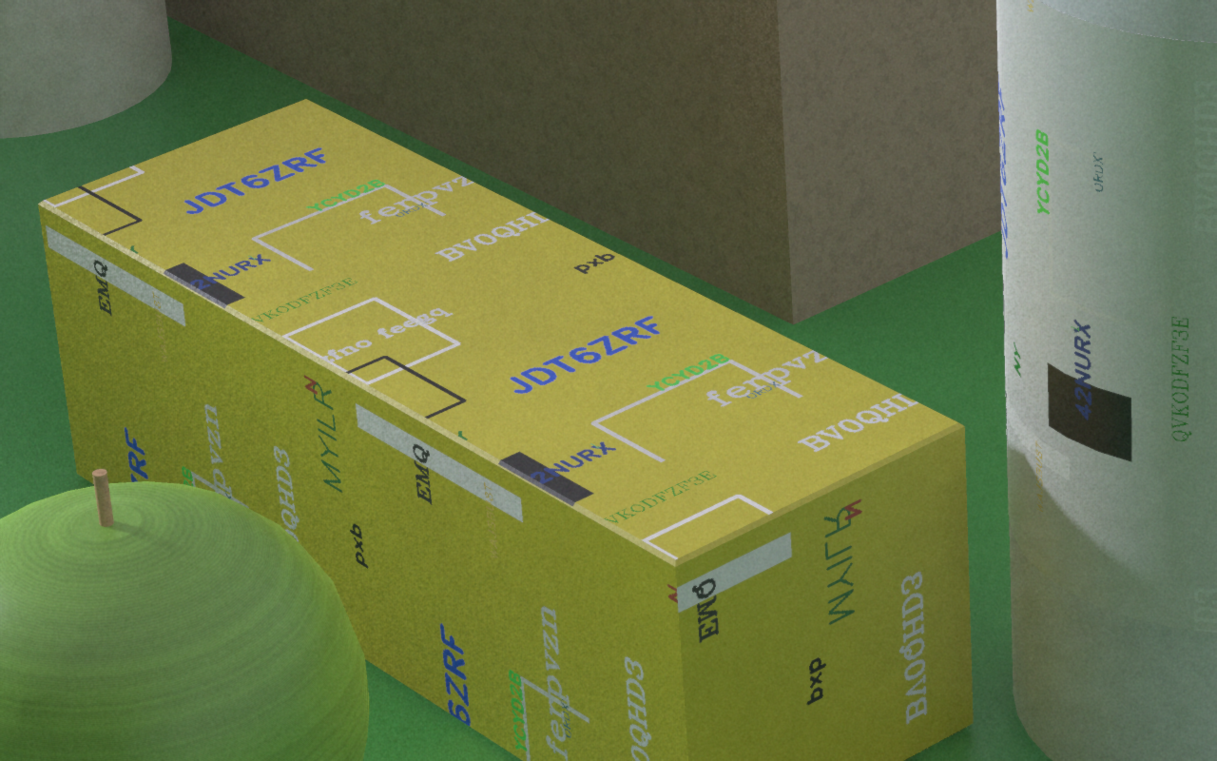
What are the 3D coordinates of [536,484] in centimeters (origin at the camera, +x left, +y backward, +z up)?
(1.3, -76.7, -1.9)

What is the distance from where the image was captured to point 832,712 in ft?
2.558

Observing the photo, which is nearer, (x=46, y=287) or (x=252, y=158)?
(x=252, y=158)

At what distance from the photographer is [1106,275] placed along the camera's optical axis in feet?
2.405

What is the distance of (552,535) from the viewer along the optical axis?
0.768 meters

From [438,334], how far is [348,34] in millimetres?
256

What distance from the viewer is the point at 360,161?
890mm

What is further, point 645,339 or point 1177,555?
point 645,339

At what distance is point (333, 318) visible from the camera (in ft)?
2.717

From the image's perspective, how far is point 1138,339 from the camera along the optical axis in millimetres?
735

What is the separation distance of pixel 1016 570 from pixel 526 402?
0.317 feet

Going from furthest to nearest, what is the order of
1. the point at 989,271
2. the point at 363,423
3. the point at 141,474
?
1. the point at 989,271
2. the point at 141,474
3. the point at 363,423

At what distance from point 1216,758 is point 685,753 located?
3.82 inches

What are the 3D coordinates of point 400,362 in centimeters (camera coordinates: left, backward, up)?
(4.0, -81.0, 0.3)

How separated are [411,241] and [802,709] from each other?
14.1 cm

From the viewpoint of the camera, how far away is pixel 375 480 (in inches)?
31.99

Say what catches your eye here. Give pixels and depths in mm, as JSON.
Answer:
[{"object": "box", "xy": [521, 453], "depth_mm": 776}]

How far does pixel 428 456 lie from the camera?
0.793 meters
